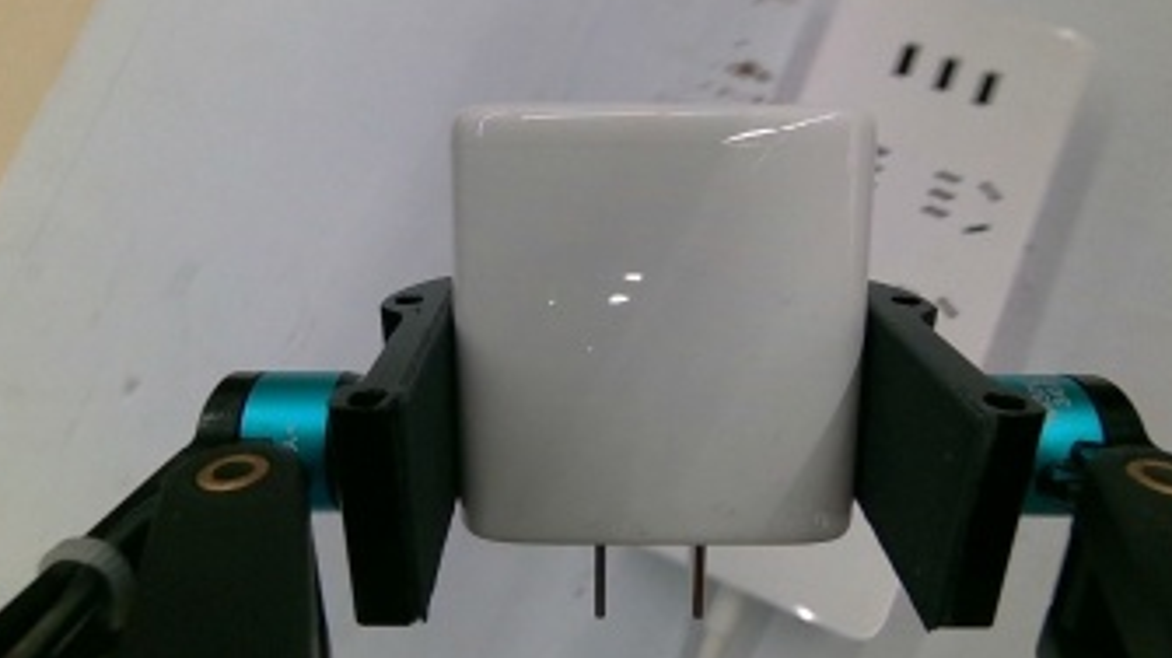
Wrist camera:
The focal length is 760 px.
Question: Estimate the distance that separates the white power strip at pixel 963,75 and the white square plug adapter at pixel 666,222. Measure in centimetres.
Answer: 22.3 cm or so.

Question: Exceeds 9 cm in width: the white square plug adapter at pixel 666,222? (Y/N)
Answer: N

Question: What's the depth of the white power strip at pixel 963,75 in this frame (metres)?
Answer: Somewhere near 0.259 m.

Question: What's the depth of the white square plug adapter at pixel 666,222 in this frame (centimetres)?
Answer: I'd estimate 8.8 cm.

